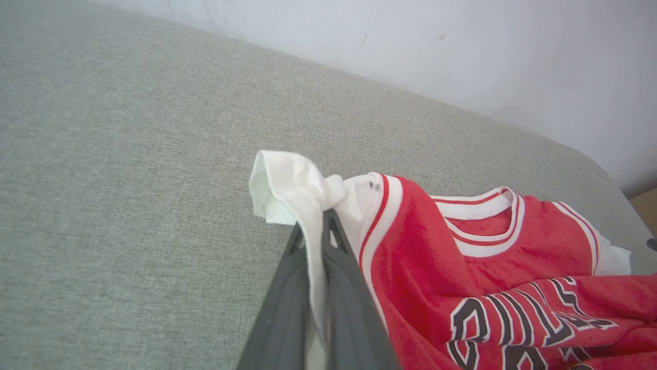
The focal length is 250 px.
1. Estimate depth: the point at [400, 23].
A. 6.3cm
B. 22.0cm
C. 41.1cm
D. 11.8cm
C
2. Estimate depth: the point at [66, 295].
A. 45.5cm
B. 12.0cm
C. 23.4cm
B
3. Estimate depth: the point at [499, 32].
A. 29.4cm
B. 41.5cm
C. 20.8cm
B
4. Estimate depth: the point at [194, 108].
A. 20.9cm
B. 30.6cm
A
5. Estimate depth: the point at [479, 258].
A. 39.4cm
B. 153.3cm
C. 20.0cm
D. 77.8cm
C
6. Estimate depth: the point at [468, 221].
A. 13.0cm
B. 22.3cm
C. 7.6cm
B
